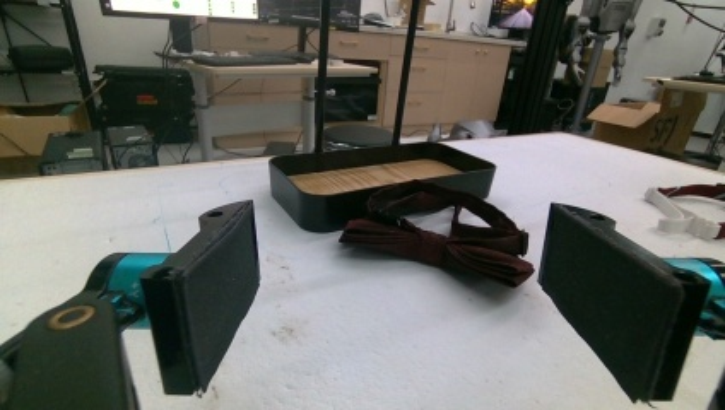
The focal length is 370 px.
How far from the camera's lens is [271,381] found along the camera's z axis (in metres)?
0.16

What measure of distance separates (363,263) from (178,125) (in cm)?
265.7

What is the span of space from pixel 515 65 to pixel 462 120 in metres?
0.71

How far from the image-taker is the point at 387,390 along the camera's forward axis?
0.16 metres

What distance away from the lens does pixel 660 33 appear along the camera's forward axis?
3.30 meters

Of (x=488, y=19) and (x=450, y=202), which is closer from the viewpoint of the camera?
(x=450, y=202)

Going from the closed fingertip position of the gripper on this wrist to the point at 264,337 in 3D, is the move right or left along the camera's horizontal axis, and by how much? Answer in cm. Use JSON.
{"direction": "left", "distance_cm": 5.7}

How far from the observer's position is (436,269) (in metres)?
0.24

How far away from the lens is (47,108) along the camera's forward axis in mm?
2058

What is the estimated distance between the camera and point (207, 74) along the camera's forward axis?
129.1cm

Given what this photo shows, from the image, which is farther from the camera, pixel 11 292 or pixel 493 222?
pixel 493 222

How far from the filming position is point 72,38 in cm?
225.3

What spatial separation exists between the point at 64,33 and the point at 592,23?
3952 millimetres

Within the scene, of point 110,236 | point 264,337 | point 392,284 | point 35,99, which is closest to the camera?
point 264,337

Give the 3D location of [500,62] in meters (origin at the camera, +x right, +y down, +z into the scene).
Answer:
(1.237, -1.289, 3.331)

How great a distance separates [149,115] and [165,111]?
99 millimetres

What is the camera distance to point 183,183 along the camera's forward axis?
341 millimetres

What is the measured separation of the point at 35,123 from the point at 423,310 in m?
2.41

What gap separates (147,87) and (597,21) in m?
3.50

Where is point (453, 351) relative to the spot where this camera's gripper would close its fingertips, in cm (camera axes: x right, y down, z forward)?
(3.5, 6.3, 6.6)

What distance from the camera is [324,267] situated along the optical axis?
0.24 m

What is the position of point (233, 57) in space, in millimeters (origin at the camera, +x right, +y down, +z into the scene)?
(-528, -605, 1509)

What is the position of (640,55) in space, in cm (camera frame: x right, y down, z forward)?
(258.8, -139.8, 343.2)

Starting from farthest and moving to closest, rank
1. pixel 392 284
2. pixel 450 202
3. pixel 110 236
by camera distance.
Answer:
pixel 450 202, pixel 110 236, pixel 392 284

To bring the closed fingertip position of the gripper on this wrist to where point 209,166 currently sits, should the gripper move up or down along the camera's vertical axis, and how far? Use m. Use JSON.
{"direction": "up", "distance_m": 0.048}

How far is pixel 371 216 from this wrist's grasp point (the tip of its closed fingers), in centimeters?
14.6

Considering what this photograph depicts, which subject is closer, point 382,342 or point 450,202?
point 382,342
